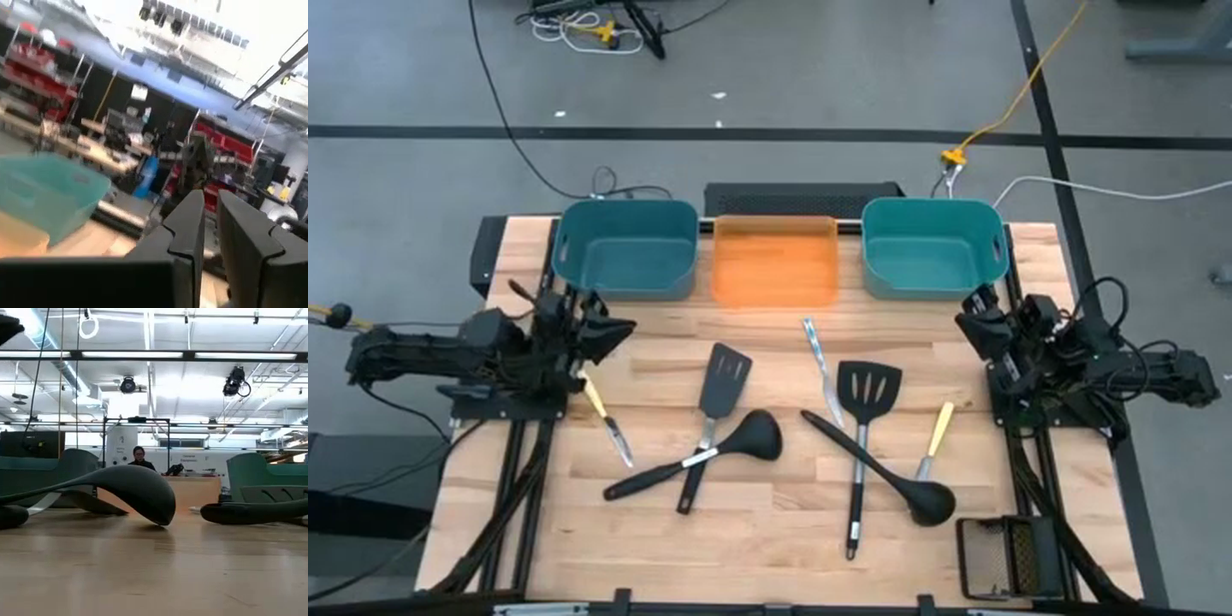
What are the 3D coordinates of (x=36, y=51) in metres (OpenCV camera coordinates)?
(-1.982, -1.742, 4.966)

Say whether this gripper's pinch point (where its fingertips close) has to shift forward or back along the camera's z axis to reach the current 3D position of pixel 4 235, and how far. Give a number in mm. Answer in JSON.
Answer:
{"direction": "forward", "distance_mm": 372}

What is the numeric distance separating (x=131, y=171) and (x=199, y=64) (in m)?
3.073

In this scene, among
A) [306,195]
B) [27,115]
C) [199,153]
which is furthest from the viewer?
[306,195]

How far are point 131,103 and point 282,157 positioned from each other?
2.867 metres

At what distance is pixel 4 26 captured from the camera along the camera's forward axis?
5.045m

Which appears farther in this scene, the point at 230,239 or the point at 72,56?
the point at 72,56

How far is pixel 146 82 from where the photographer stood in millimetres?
5009

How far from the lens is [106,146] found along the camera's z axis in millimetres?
2891

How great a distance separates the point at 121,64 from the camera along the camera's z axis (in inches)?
198.13

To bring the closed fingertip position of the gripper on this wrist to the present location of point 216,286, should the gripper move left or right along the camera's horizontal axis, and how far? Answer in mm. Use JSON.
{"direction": "right", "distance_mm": 136}

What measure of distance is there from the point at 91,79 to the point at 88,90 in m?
0.192

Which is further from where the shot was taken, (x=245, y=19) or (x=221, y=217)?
(x=245, y=19)

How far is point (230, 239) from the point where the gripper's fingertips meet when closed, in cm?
2.5

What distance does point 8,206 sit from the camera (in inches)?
21.11

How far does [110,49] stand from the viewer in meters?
5.046

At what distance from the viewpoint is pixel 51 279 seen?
0.037 m

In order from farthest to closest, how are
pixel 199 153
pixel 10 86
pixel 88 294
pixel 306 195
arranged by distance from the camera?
pixel 10 86 > pixel 306 195 > pixel 199 153 > pixel 88 294

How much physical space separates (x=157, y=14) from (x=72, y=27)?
169.3cm

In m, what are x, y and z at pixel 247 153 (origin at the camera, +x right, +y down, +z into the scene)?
(1.573, -0.008, 4.497)

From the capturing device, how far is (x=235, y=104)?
16.136 feet

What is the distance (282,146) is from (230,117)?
106.3cm

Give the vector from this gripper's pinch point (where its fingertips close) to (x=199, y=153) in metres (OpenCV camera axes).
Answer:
(0.077, -0.021, 0.487)

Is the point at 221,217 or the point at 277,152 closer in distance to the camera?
the point at 221,217

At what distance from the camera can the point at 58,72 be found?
5.010 m

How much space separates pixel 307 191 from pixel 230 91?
2.225 meters

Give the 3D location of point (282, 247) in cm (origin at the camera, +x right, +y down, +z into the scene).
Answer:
(2.9, 2.1, 5.9)
